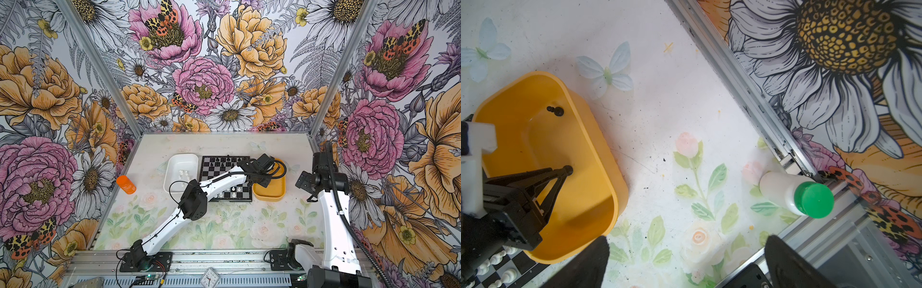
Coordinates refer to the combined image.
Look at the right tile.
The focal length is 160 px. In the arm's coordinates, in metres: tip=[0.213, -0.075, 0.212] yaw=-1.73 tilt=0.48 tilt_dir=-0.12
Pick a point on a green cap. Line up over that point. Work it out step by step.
Green cap: at (795, 196)
Going straight down, the gripper lands at: (687, 182)
Error right in the image ≈ 0.139 m
Error up in the image ≈ -0.001 m
Image right, in the arm's axes = (cos(yaw), sin(yaw)) = (cos(-1.73), sin(-1.73)) = (-0.159, -0.987)
Image up, in the arm's axes = (-sin(yaw), cos(yaw)) = (0.987, -0.159)
Move = error right × image right + error up × image up = 0.139 × (-0.159, -0.987) + (-0.001) × (0.987, -0.159) = (-0.023, -0.137) m
Target = tip + move = (0.213, -0.075) + (-0.023, -0.137) = (0.190, -0.212) m
Length of the move = √((-0.023)² + (-0.137)²) = 0.139 m
Lined up before the move (within 0.02 m)? 0.139 ≥ 0.02, so no
